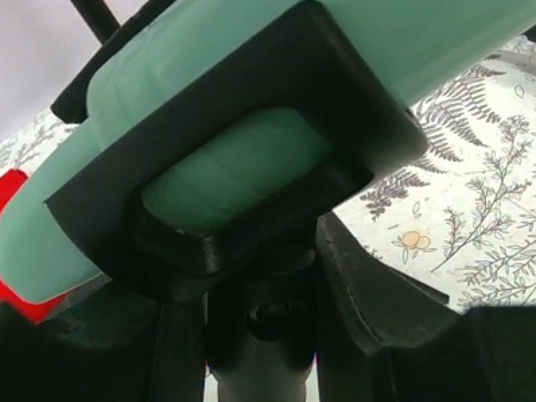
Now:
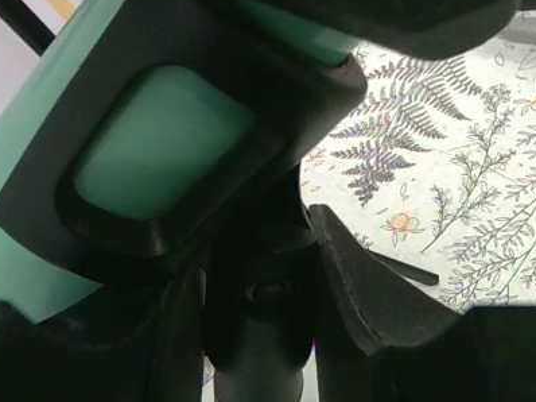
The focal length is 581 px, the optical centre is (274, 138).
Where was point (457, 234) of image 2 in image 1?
[468, 257]
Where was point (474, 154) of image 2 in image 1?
[489, 181]
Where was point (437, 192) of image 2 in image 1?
[450, 214]
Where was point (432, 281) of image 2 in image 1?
[442, 300]
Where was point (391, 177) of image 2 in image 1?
[404, 194]
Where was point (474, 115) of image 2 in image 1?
[491, 142]
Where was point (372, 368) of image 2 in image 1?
on the gripper
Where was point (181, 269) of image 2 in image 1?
on the gripper
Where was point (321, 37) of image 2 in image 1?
moved
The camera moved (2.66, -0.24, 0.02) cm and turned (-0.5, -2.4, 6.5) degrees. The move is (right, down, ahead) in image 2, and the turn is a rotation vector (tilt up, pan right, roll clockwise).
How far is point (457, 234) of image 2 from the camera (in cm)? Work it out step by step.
In image 1: (468, 257)
Lens distortion: small
With the camera's turn undone = (468, 257) rotated by (0.5, 2.4, -6.5) degrees = (507, 229)
Disparity in x = 507 - 457 = 50 px
Pixels from centre = 507 - 274 = 233 px
Depth = (focal length × move right - pixels from centre × move ahead) / disparity = (581 × 2.66 - 233 × 0.02) / 50 = (1545.46 - 4.66) / 50 = 1540.8 / 50 = 30.8 cm
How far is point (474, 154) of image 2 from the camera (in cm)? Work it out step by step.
In image 1: (489, 181)
Lens distortion: small
With the camera's turn undone = (489, 181) rotated by (0.5, 2.4, -6.5) degrees = (520, 150)
Disparity in x = 520 - 474 = 46 px
Pixels from centre = 520 - 274 = 246 px
Depth = (focal length × move right - pixels from centre × move ahead) / disparity = (581 × 2.66 - 246 × 0.02) / 46 = (1545.46 - 4.92) / 46 = 1540.54 / 46 = 33.5 cm
